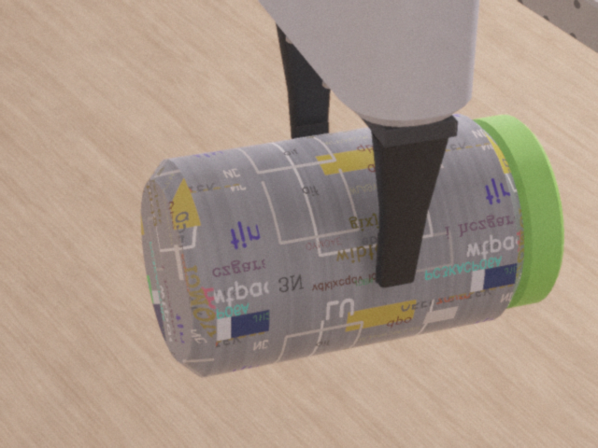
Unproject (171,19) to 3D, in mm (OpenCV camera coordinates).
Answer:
(-191, -308, 2511)

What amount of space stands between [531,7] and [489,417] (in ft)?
3.382

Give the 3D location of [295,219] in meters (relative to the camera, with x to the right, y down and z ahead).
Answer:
(-0.001, -0.001, 0.530)

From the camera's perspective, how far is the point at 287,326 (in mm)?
535

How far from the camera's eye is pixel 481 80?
2389 mm

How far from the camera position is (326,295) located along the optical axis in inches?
21.04

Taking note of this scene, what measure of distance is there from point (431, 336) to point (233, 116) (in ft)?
1.649

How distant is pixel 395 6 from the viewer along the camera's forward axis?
468mm

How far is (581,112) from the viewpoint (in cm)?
233.1

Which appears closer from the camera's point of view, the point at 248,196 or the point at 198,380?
the point at 248,196

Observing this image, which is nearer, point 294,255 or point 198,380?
point 294,255

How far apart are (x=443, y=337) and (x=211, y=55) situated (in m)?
0.657

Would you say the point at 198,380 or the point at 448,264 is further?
the point at 198,380

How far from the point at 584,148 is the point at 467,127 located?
1.737 meters

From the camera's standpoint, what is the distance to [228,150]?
55.3cm

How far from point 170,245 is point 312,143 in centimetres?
5.9

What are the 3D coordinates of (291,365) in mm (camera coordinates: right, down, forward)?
(-9, 166, 1960)

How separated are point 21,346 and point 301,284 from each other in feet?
4.912

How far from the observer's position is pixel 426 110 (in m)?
0.487

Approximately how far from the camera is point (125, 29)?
8.170ft

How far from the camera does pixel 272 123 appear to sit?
2.314 metres
